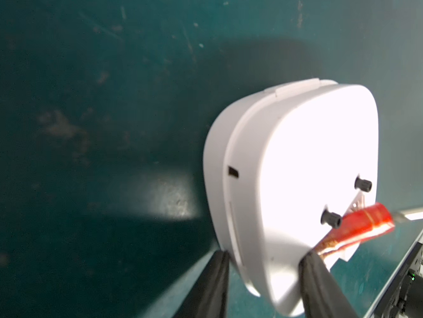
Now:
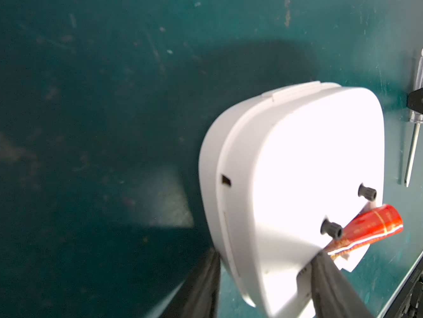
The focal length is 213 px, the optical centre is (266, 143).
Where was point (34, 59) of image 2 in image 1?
[90, 45]
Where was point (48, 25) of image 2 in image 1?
[103, 16]
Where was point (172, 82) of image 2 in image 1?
[202, 73]
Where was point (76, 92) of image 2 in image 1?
[122, 77]
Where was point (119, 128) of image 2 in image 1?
[156, 112]
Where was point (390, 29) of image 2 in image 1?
[385, 34]
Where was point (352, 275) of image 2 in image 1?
[348, 265]
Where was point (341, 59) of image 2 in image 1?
[343, 60]
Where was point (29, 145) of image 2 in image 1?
[82, 123]
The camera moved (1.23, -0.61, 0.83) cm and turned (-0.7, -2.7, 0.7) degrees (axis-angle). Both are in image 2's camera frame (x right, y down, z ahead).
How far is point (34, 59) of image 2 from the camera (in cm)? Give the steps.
Same point in image 1: (90, 45)
Lens distortion: small, but non-square pixels can throw off triangulation
Depth ≈ 5.6 cm
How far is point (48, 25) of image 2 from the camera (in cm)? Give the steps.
Same point in image 1: (103, 16)
Lens distortion: small, but non-square pixels can throw off triangulation
Depth ≈ 5.6 cm
